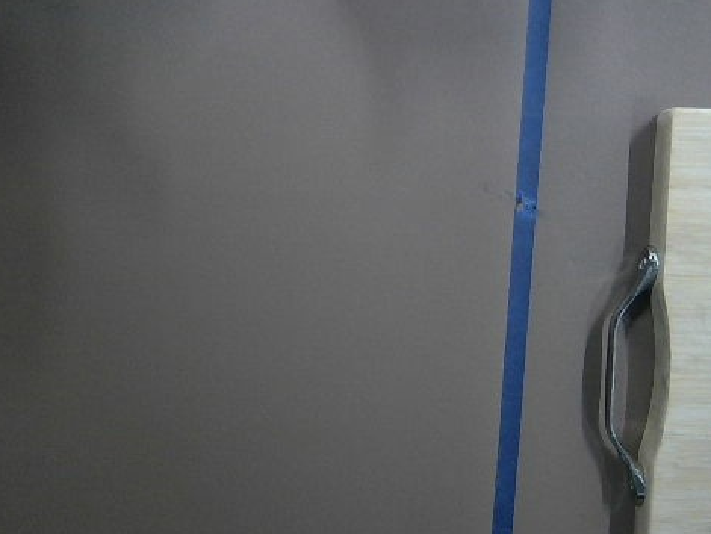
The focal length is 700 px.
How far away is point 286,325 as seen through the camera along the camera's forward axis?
1.069 feet

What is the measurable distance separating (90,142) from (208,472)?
0.525 feet

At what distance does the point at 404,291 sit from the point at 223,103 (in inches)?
4.63

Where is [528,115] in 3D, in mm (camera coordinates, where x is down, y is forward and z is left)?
(-68, 310, -78)

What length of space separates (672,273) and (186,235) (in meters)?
0.216

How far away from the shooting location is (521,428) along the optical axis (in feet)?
1.066

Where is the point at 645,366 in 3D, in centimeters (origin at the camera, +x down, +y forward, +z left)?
(4.6, 31.8, -13.3)

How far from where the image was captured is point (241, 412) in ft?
1.086

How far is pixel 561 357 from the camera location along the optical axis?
1.051 feet

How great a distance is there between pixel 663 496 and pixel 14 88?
342mm

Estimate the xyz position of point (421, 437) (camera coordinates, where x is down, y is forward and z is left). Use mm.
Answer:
(79, 328, -31)

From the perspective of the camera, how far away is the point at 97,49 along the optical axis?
0.317 meters

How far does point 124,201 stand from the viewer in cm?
32.3

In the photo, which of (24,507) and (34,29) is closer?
(34,29)

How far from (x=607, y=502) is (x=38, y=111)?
316mm

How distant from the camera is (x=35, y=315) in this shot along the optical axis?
1.085 feet

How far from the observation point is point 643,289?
0.306 meters

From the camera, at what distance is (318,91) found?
31.4cm

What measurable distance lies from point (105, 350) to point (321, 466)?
4.44 inches

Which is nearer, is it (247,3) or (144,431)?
(247,3)

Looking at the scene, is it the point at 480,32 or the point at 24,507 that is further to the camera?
the point at 24,507
